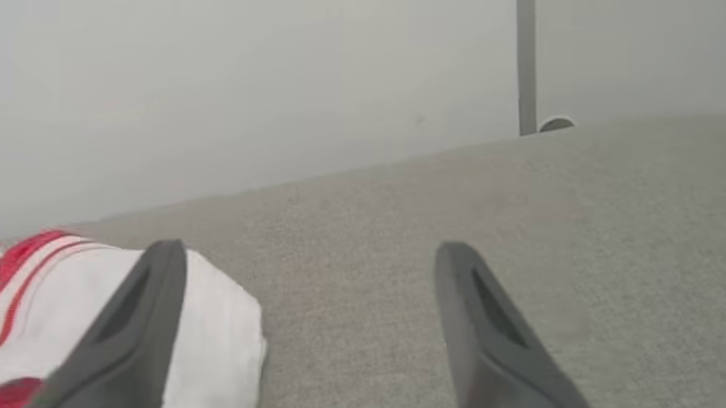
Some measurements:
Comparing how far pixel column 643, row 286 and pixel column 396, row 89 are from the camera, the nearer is pixel column 643, row 286.
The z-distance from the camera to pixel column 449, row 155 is 44.3 centimeters.
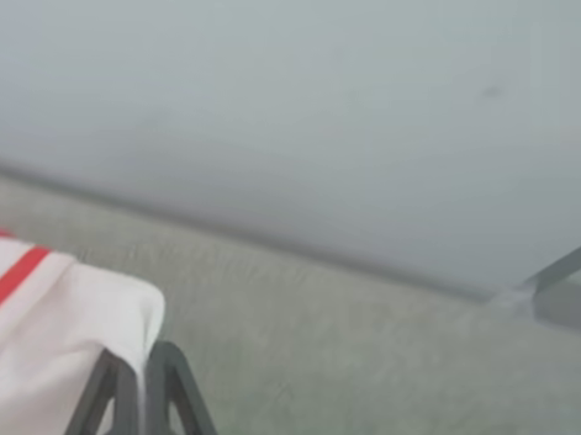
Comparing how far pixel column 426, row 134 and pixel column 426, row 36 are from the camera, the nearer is pixel column 426, row 36.
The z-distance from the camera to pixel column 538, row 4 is 24.9 centimeters.
